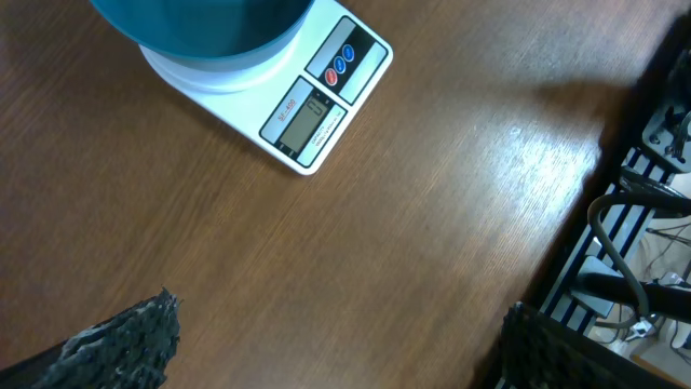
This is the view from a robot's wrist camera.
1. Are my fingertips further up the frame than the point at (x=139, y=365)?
Yes.
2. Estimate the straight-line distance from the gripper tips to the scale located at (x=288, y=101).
It measures 25.8 cm.
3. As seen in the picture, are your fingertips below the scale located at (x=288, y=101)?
Yes.
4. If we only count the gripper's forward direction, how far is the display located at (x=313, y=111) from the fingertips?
Around 25.4 cm to go.
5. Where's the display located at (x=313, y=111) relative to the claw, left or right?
It's left for the display located at (x=313, y=111).
